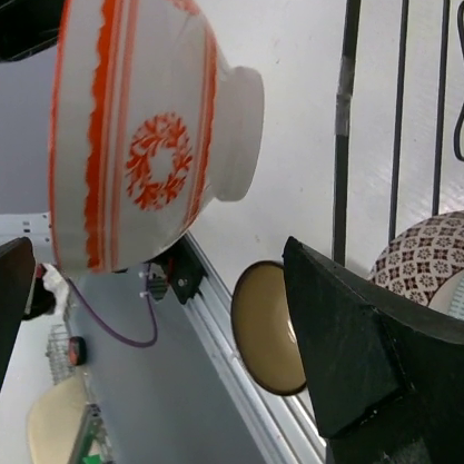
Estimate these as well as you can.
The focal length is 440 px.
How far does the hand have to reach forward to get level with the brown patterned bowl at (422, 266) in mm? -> 32 millimeters.
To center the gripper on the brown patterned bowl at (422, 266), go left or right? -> Right.
